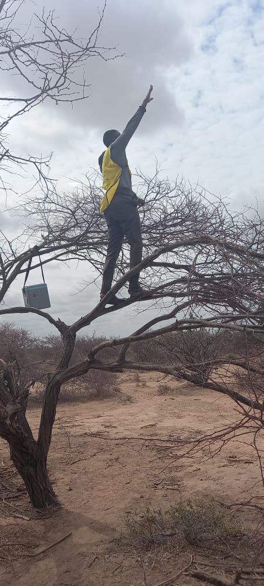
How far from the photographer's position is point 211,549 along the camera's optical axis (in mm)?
3686

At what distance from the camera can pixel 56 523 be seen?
452 centimetres

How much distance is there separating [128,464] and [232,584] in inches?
155

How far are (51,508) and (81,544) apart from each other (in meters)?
0.87

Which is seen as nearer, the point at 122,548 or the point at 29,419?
the point at 122,548

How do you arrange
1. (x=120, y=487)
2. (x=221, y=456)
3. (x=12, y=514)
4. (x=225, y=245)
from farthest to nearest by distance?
(x=221, y=456) > (x=120, y=487) > (x=12, y=514) > (x=225, y=245)

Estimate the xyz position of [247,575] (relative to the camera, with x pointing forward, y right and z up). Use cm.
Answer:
(298, 80, -195)

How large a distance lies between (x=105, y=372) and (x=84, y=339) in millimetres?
9497

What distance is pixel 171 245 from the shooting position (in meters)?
3.69

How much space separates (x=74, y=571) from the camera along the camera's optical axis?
3568 millimetres

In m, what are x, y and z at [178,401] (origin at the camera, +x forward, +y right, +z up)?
(12.98, 1.39, -3.24)

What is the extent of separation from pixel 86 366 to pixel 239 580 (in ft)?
7.16

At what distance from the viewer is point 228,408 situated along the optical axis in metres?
11.4

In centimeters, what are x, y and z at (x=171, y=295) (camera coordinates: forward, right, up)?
(375, 34, -2)

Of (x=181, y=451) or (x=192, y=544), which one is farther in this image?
(x=181, y=451)

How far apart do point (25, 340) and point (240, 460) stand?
1160 centimetres

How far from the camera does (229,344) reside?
3402 mm

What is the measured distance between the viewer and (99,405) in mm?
13406

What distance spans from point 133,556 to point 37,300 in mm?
2516

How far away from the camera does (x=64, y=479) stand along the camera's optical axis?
19.9ft

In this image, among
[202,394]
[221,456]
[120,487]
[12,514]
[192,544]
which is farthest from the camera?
[202,394]

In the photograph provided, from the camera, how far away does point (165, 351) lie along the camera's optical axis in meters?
3.31
